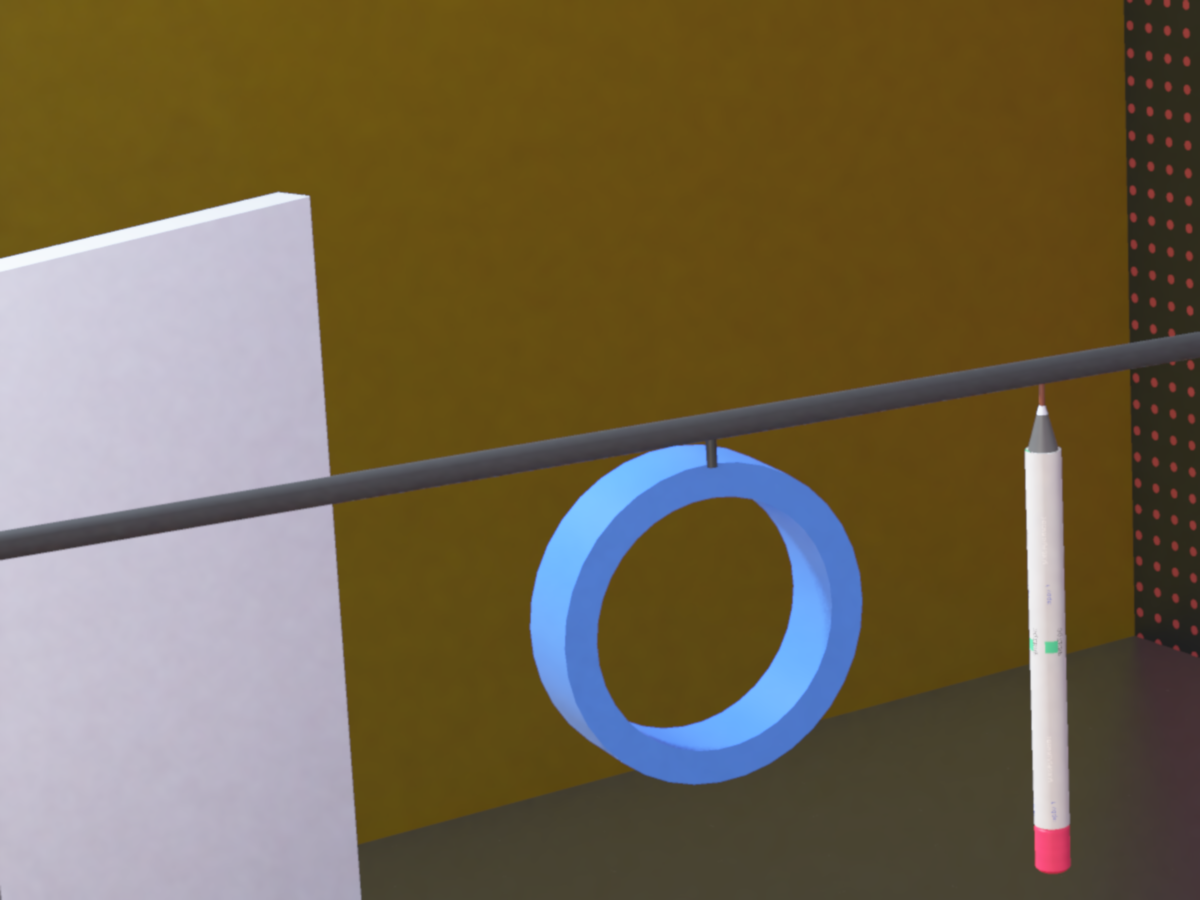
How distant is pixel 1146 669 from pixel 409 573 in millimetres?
1103

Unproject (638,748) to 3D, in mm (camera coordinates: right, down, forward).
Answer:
(11, 86, 1077)

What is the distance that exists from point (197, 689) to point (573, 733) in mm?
3025

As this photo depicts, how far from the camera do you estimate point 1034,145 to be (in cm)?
489.0

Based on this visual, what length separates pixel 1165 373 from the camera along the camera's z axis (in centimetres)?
499.2

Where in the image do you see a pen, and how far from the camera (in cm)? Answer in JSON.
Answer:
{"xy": [1047, 647], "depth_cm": 112.5}

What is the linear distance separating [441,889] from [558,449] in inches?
132.13

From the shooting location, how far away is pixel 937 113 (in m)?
4.792

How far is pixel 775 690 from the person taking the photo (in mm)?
1108

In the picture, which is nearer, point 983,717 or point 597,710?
point 597,710

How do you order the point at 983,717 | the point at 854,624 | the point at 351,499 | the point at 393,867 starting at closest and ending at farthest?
the point at 351,499 → the point at 854,624 → the point at 393,867 → the point at 983,717

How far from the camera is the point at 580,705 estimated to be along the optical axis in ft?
3.498

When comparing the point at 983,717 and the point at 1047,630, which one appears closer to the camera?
the point at 1047,630

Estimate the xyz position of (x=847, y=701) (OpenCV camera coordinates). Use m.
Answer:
(0.324, 0.329, 4.890)

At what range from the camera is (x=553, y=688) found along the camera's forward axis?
1079 mm

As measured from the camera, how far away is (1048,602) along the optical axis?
1122mm

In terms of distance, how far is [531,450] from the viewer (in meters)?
1.040

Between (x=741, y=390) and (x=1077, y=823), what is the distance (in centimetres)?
69.7
